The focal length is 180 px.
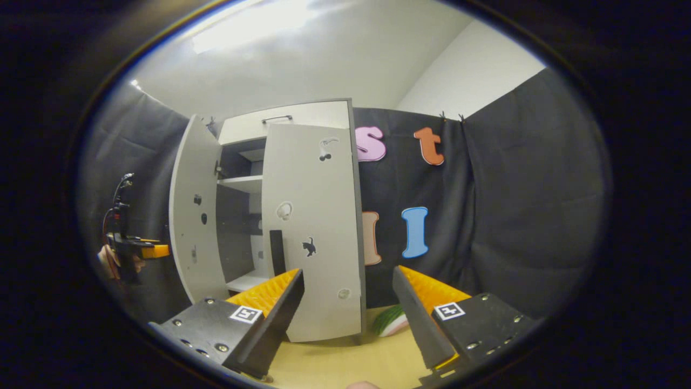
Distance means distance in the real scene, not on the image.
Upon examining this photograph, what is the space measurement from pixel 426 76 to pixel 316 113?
1896 millimetres

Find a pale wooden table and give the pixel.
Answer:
(345, 356)

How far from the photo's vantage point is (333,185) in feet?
1.566

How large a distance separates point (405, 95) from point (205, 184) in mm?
2535

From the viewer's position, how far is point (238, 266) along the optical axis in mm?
610

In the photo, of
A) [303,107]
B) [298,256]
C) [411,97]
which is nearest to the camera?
[298,256]

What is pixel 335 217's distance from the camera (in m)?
0.466

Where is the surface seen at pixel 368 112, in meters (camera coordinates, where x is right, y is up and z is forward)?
(0.143, 0.628, 0.978)

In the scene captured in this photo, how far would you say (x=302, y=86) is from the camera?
1.675m

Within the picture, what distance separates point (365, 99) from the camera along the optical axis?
2063 mm

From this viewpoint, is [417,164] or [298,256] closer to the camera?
[298,256]

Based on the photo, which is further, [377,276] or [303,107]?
[377,276]

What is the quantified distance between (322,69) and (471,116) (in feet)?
5.365

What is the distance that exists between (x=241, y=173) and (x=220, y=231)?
32.6cm

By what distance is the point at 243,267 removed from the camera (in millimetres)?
642

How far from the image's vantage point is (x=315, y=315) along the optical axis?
1.357ft

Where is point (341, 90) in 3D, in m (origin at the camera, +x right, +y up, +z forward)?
(-0.053, 1.589, 1.844)

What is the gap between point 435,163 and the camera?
94.5 cm
